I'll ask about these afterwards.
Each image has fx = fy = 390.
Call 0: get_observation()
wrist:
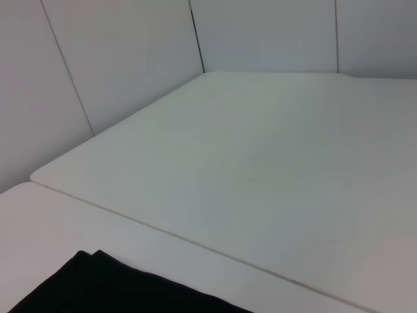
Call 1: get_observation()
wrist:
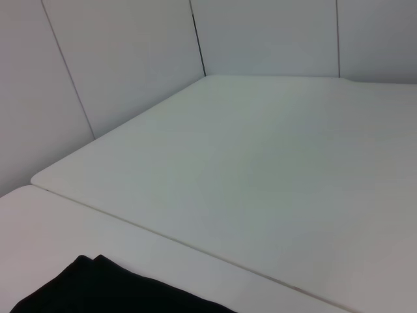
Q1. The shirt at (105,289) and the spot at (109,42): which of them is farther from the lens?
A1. spot at (109,42)

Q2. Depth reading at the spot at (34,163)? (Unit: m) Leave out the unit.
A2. 0.799

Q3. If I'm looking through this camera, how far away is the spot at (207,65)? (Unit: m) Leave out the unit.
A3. 1.079

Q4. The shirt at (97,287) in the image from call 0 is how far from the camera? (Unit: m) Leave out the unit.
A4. 0.458

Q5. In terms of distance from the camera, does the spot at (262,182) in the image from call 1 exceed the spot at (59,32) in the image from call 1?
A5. no

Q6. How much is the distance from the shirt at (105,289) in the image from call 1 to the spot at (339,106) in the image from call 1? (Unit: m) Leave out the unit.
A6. 0.538

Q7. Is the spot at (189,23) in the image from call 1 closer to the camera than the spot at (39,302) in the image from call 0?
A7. no

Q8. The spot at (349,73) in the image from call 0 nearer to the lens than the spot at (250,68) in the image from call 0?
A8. yes

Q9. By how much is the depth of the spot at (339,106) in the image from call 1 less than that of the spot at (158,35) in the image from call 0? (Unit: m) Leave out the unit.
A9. 0.196

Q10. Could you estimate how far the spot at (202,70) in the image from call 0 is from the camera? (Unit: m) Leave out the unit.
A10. 1.095

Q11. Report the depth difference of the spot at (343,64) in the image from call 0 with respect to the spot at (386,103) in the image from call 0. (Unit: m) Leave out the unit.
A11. 0.134

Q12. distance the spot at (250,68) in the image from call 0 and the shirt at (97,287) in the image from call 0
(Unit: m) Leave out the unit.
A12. 0.702

